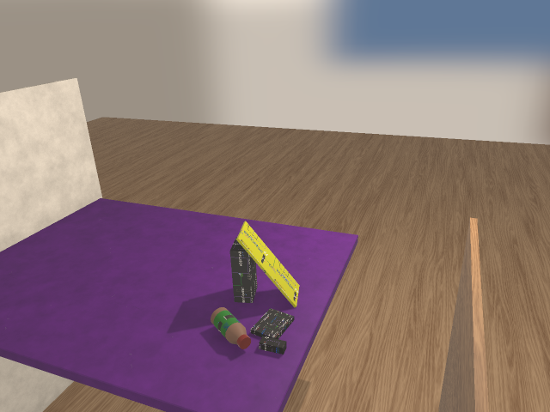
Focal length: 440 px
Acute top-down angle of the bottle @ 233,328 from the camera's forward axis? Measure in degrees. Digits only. 34
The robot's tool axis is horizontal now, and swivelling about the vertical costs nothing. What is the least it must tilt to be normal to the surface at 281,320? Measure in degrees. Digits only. 90
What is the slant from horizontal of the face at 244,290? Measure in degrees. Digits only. 90
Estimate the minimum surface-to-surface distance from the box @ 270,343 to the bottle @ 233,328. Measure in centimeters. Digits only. 1.8
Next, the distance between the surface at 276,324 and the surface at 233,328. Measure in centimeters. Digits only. 11.4
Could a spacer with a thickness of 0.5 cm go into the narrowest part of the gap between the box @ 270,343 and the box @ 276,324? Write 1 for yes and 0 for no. 1
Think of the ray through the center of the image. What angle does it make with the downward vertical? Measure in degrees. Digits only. 66
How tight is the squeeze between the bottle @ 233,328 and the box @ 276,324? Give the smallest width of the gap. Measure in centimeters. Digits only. 1.9
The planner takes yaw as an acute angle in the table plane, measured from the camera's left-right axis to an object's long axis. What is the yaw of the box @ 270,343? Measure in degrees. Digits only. 19
